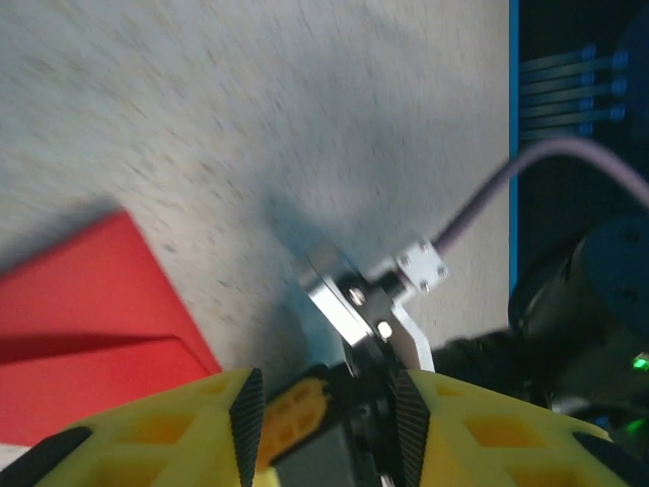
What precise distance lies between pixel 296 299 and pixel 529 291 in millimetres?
123

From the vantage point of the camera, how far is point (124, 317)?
0.151 meters

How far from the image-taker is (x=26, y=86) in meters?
0.125

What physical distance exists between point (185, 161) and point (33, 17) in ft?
0.220

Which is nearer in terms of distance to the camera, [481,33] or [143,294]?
[143,294]

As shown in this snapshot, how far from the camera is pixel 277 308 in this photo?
0.719ft

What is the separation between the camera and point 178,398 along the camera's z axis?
0.073 meters

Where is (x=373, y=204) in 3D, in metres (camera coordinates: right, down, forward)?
(0.037, -0.029, 0.294)

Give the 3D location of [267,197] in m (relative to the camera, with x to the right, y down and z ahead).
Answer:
(-0.030, -0.024, 0.210)

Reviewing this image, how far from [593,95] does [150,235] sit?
68.8cm

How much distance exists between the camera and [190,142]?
0.565 feet

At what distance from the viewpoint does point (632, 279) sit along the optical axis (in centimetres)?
13.5

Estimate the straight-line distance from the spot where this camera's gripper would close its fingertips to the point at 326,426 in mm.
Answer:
89

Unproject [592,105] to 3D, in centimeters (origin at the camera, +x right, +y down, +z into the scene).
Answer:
(41.2, -21.2, 59.9)

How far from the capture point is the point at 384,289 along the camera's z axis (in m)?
0.154

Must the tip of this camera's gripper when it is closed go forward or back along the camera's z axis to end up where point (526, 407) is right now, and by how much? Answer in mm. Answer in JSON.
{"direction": "back", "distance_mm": 24}

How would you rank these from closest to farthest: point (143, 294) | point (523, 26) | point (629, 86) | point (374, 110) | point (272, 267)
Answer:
point (143, 294), point (272, 267), point (374, 110), point (629, 86), point (523, 26)

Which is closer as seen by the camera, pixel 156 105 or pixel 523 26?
pixel 156 105

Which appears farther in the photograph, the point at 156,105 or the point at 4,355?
the point at 156,105

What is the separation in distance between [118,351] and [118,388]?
0.047 feet

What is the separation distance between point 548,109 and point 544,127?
29mm

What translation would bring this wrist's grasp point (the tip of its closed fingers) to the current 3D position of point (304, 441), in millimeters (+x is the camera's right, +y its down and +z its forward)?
(-10, 51, 76)

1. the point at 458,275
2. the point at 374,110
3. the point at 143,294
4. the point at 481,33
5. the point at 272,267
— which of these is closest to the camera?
the point at 143,294

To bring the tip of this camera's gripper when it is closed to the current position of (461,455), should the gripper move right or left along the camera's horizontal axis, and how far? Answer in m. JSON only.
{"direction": "right", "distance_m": 0.019}

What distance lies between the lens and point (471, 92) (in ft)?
1.476

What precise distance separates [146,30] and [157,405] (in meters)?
0.147

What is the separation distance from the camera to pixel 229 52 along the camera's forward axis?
0.186 m
